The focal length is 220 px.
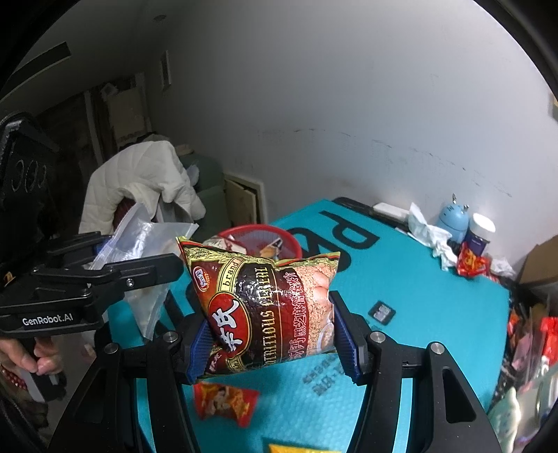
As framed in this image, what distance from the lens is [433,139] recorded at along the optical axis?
36.6 cm

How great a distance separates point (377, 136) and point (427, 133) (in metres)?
0.145

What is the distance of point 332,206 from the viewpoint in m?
0.576

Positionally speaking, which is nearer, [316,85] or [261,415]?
[261,415]

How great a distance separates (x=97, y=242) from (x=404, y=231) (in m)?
0.567

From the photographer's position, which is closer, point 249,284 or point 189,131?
point 249,284

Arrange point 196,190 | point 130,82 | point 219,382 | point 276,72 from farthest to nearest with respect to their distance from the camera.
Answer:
point 130,82
point 196,190
point 276,72
point 219,382

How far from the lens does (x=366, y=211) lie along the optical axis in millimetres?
556

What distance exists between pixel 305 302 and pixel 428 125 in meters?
0.534

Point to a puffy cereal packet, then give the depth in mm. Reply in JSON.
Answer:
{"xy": [265, 300], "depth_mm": 81}

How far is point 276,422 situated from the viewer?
182mm

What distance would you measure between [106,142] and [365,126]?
131.66 inches

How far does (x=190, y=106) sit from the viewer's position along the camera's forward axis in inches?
49.87

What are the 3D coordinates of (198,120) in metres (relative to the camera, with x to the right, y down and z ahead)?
(-0.528, -0.816, 1.257)

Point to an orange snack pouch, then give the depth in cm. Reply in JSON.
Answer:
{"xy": [225, 401], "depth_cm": 18.9}

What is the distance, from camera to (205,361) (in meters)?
0.078

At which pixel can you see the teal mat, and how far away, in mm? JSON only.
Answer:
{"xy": [419, 296], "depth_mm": 306}

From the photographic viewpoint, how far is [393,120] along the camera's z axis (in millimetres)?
425

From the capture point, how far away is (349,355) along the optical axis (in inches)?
2.75

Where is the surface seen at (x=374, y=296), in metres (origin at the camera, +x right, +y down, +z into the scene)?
(0.168, 0.098, 0.325)
